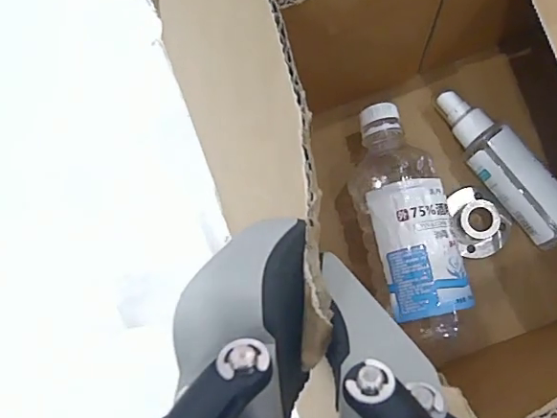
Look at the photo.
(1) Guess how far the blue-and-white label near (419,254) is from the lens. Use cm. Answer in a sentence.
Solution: The blue-and-white label near (419,254) appears at a camera distance of 31 cm.
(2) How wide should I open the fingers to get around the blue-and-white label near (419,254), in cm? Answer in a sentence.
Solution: The blue-and-white label near (419,254) measures 5 cm across.
